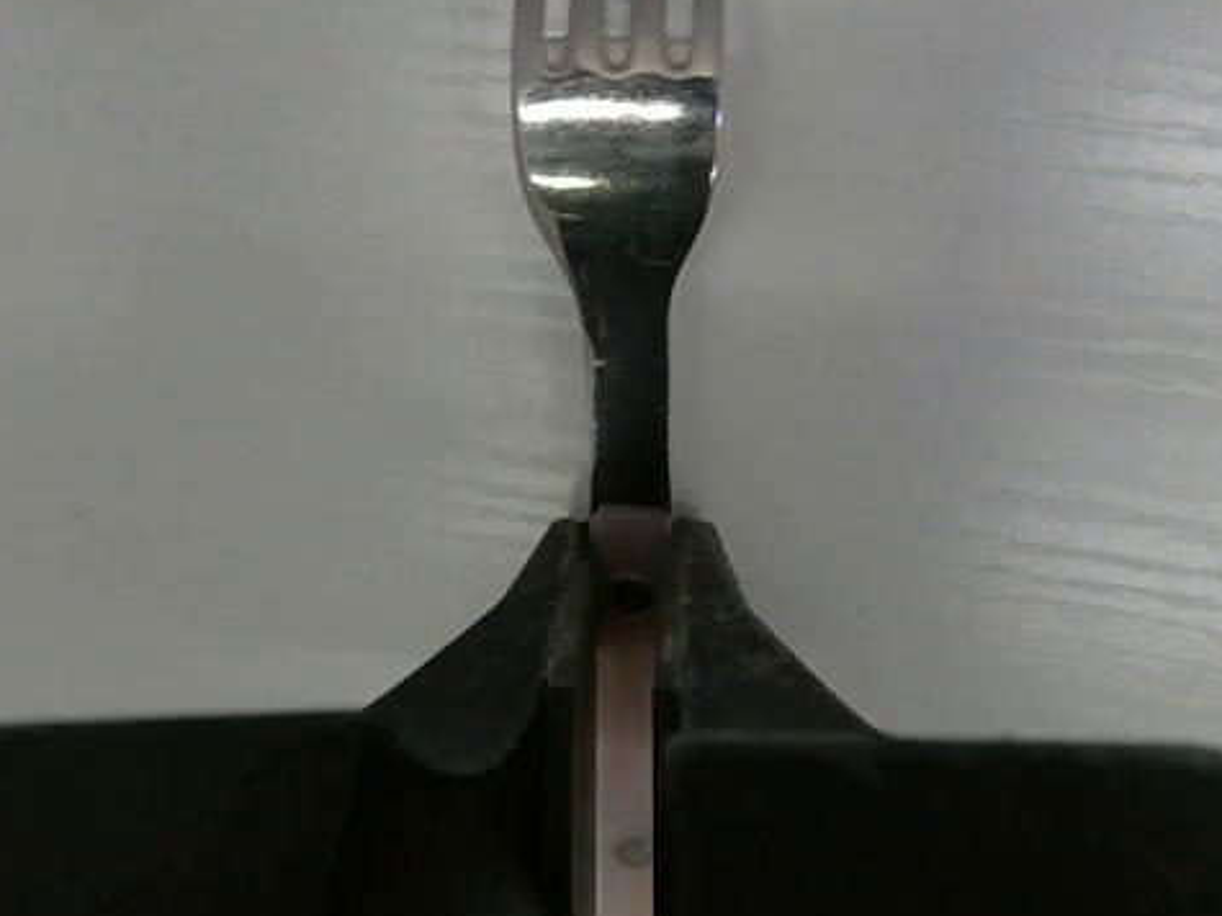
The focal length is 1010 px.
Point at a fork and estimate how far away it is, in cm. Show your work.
Pixel: (616, 122)
Endpoints: (518, 155), (713, 155)
Size in the image = 713 − 518 = 195 px
True size ≈ 2.5 cm
Distance = focal length × true size ÷ size in the image = 1010 × 2.5 ÷ 195 = 12.9 cm
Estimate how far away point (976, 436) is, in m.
0.138
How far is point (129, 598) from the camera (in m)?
0.159
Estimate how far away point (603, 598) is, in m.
0.138
